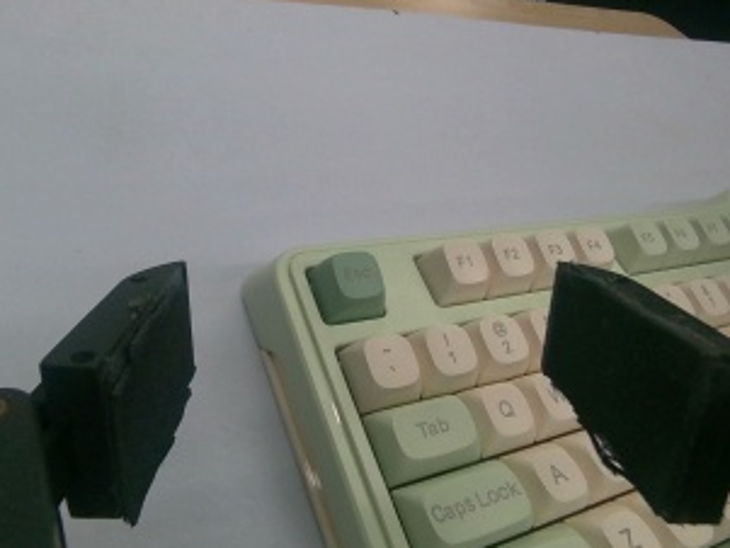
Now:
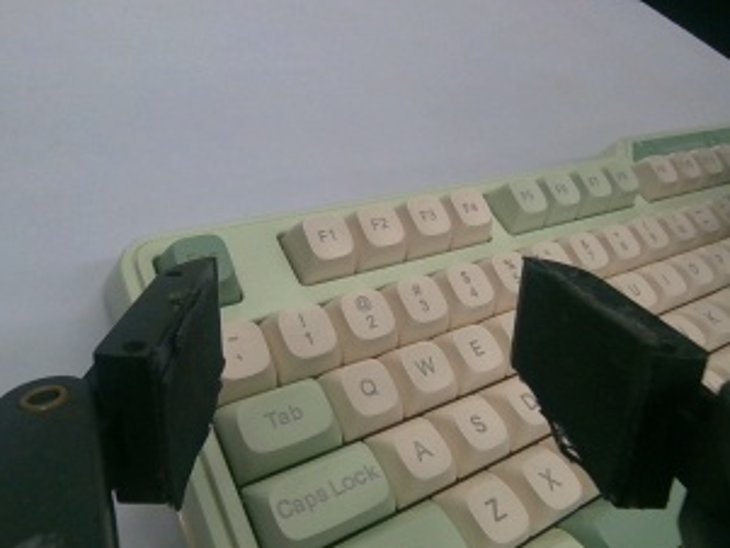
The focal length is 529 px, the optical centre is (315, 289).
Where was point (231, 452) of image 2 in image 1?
[382, 456]
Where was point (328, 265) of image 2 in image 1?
[467, 289]
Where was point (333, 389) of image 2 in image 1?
[475, 406]
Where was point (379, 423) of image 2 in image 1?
[514, 443]
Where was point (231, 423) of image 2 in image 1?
[385, 429]
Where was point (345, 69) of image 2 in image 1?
[452, 99]
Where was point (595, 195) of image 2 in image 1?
[714, 242]
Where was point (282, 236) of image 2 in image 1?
[418, 257]
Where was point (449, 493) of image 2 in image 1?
[583, 518]
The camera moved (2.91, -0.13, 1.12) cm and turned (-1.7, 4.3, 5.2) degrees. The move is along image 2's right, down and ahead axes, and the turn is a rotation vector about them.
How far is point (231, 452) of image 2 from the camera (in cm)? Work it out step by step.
Same point in image 1: (382, 456)
Lens distortion: small
Corrected for the turn = (382, 456) rotated by (1.7, -4.3, -5.2) degrees = (355, 433)
Shift in x = 355 - 231 = 124 px
Pixels from centre = 355 - 315 = 40 px
Depth = (focal length × move right - pixels from centre × move ahead) / shift = (529 × 2.91 - 40 × 1.12) / 124 = (1539.39 - 44.8) / 124 = 1494.59 / 124 = 12.1 cm
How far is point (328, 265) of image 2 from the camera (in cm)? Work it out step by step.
Same point in image 1: (467, 289)
Lens distortion: small
Corrected for the turn = (467, 289) rotated by (1.7, -4.3, -5.2) degrees = (424, 262)
Shift in x = 424 - 328 = 96 px
Pixels from centre = 424 - 315 = 109 px
Depth = (focal length × move right - pixels from centre × move ahead) / shift = (529 × 2.91 - 109 × 1.12) / 96 = (1539.39 - 122.08) / 96 = 1417.31 / 96 = 14.8 cm
